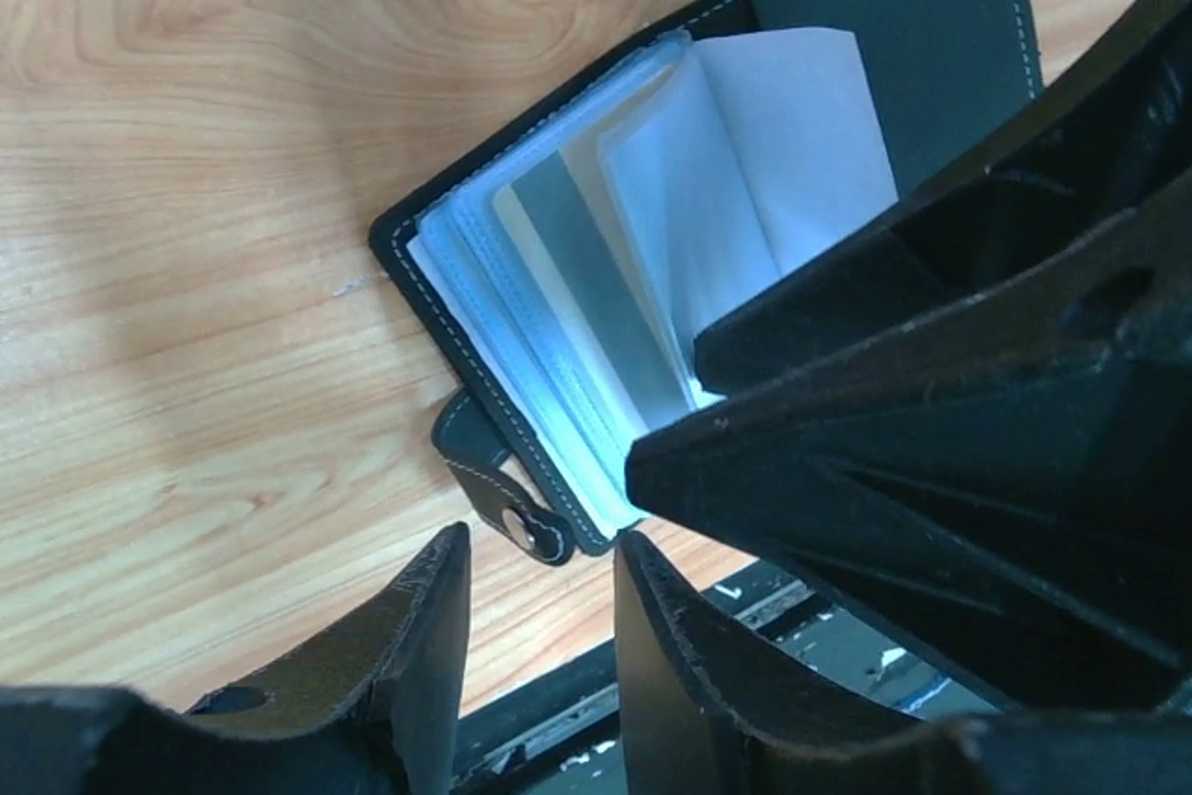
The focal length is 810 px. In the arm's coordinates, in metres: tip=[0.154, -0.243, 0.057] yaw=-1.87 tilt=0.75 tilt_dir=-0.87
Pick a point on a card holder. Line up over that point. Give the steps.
Card holder: pixel (991, 71)
Where the gripper would land: (482, 499)
Offset right in the picture ~ 0.106 m
Offset up in the picture ~ 0.091 m
Picture right, in the arm's axes = (cos(yaw), sin(yaw)) = (cos(-1.87), sin(-1.87)) = (-0.295, -0.956)
Picture up, in the arm's axes = (-sin(yaw), cos(yaw)) = (0.956, -0.295)
Move = offset right * picture right + offset up * picture up = 0.106 * (-0.295, -0.956) + 0.091 * (0.956, -0.295) = (0.056, -0.128) m
Goal = tip + move = (0.154, -0.243) + (0.056, -0.128) = (0.210, -0.371) m
Distance to move = sqrt(0.056**2 + (-0.128)**2) = 0.140 m
Already lined up (within 0.02 m)? 0.140 >= 0.02, so no
